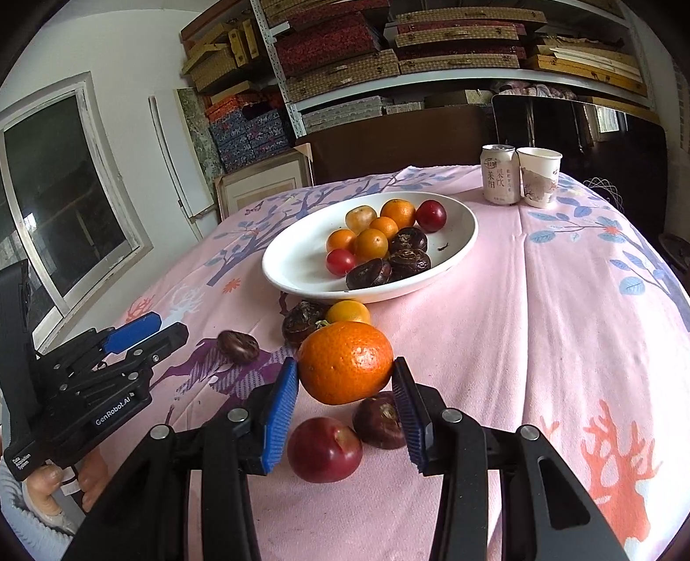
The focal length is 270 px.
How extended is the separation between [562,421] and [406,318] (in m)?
0.15

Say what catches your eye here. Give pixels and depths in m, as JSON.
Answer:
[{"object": "dark chestnut", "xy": [380, 421], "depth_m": 0.136}, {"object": "orange mandarin", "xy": [345, 363], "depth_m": 0.107}, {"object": "white plate", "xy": [296, 256], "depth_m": 0.353}, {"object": "red fruit", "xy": [323, 449], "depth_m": 0.114}]

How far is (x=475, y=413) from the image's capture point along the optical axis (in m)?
0.14

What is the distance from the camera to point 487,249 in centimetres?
27.4

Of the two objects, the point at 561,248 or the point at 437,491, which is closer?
the point at 437,491

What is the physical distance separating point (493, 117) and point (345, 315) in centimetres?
113.0

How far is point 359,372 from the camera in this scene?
0.11m

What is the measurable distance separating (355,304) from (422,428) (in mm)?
143

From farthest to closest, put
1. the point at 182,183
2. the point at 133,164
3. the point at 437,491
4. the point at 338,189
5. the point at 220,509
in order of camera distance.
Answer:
the point at 182,183, the point at 133,164, the point at 338,189, the point at 437,491, the point at 220,509

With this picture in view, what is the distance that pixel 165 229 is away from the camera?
47.81 inches

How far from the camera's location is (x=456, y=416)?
0.07 meters

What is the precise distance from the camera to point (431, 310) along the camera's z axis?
22.6 centimetres

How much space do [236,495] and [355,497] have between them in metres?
0.10

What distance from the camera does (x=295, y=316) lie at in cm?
22.9

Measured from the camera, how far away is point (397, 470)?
0.401ft

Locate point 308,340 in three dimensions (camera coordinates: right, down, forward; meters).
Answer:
(-0.016, 0.027, 0.119)

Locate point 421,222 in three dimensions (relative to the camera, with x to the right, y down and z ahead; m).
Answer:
(0.093, -0.072, 0.318)

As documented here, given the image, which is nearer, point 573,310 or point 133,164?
point 573,310
